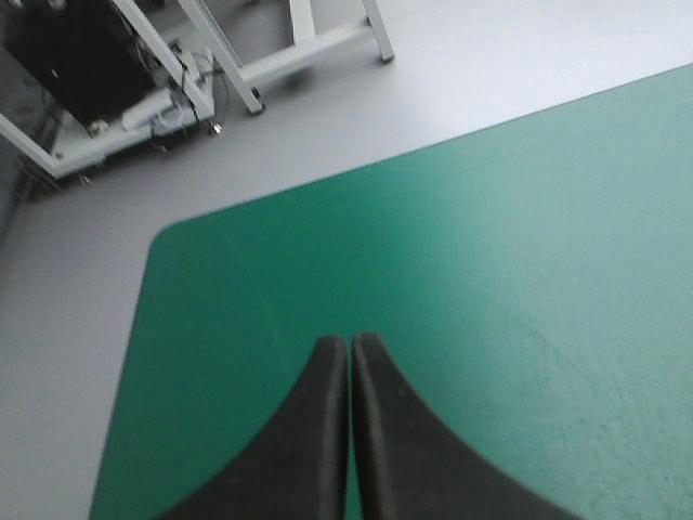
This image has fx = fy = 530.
farther object (the spot at pixel (148, 330) | the spot at pixel (179, 444)): The spot at pixel (148, 330)
the spot at pixel (583, 179) / the spot at pixel (148, 330) distance: 48 cm
estimated 3D distance, the spot at pixel (688, 359) to the spot at pixel (379, 298): 25 cm
the spot at pixel (688, 359) or the spot at pixel (583, 179) nearer camera: The spot at pixel (688, 359)
depth difference (the spot at pixel (379, 298) farther than the spot at pixel (521, 491)): 44 cm
the spot at pixel (455, 267) distance to camera: 50 cm
the spot at pixel (455, 267) to the spot at pixel (179, 444) straight line: 30 cm
